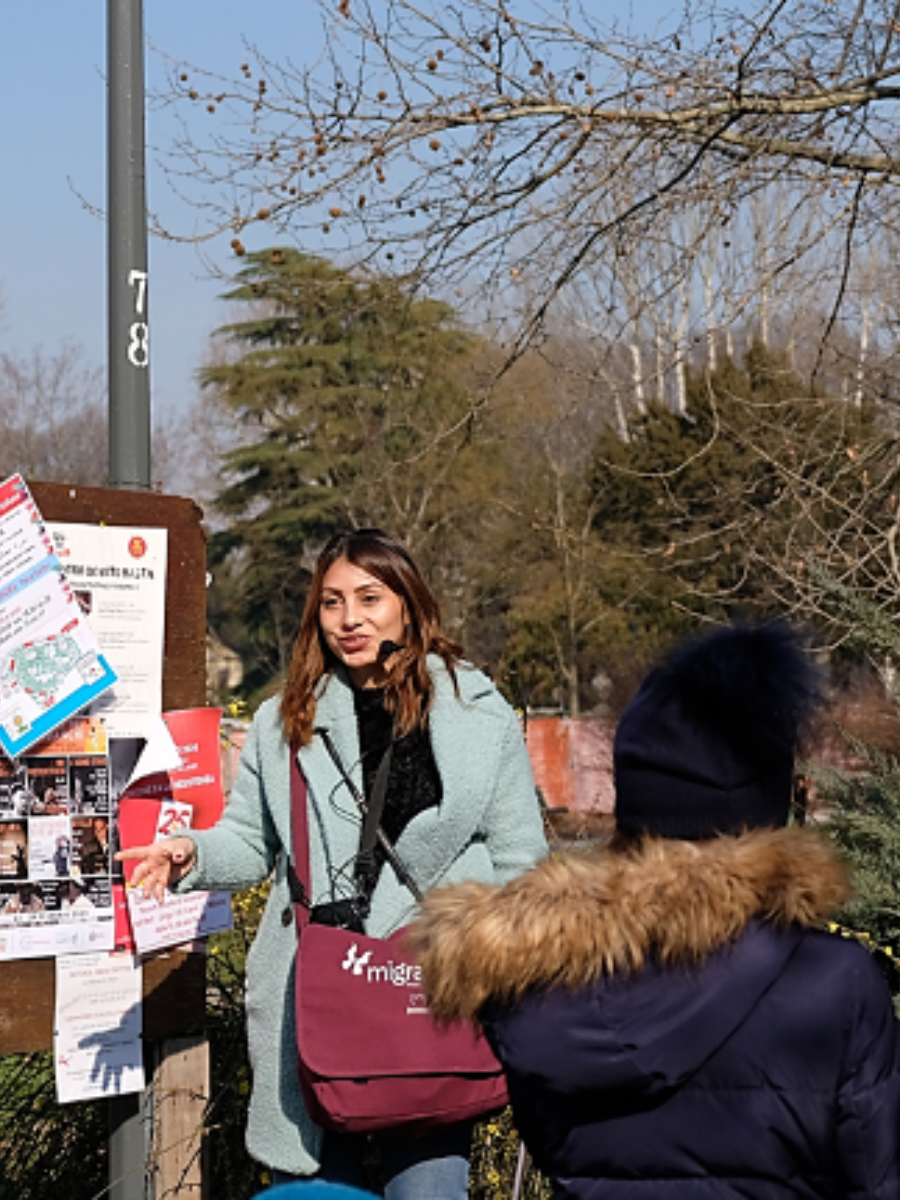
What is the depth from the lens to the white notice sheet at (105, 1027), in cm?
395.3
